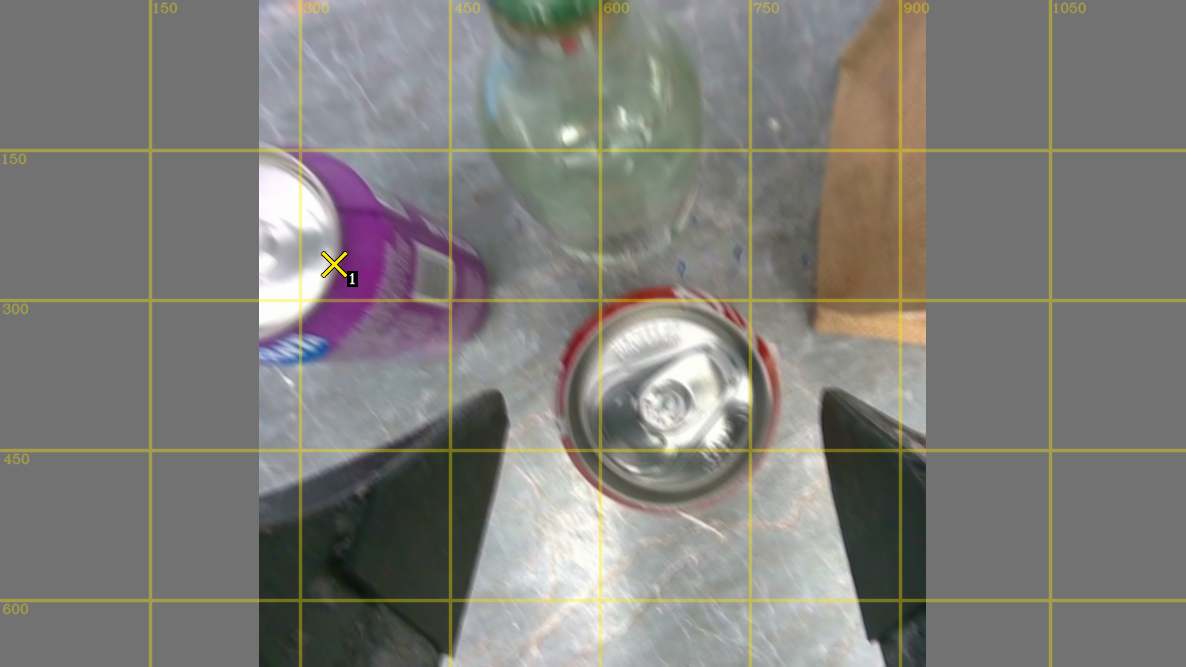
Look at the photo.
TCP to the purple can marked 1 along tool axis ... 0.026 meters
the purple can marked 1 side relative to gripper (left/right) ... left
